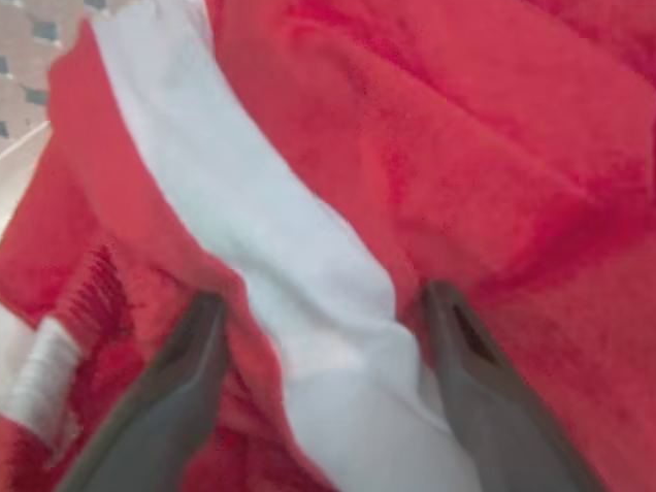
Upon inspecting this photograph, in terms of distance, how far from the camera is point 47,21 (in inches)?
4.57

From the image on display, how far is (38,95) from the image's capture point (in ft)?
0.442

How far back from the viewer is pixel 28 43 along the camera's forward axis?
0.389 ft

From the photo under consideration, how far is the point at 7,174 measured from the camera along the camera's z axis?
149 mm

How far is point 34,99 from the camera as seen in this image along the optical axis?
13.5 centimetres
